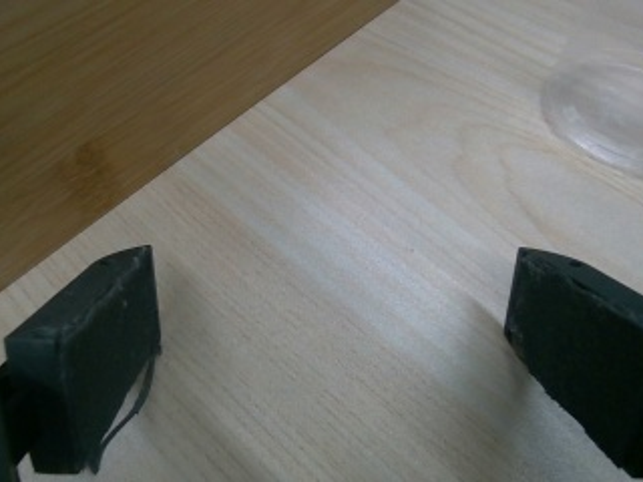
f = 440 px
please estimate depth for pixel x=29, y=133
Give it in cm. Tell me briefly. Answer: It's roughly 8.3 centimetres from the lens.
Pixel x=372, y=452 is how far from the camera in cm? Tell me briefly. Answer: Estimated at 9.0 centimetres.
Can you tell me which is farther away, pixel x=619, y=264 or pixel x=1, y=227? Tell me briefly. Answer: It's pixel x=619, y=264.
If I drew a straight line from pixel x=37, y=73 to pixel x=1, y=227, how long would it be in cm? Tell me briefly. Answer: Roughly 3.6 centimetres.
So which is further, pixel x=380, y=366 or pixel x=35, y=67? Tell me briefly. Answer: Pixel x=380, y=366 is more distant.
